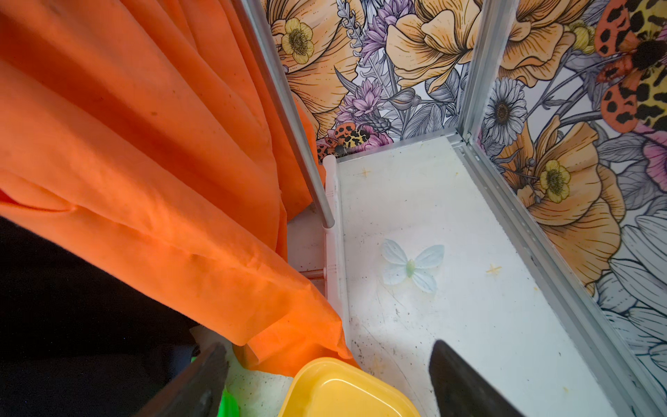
tool tip to the yellow tray at pixel (x=332, y=390) ... 286mm.
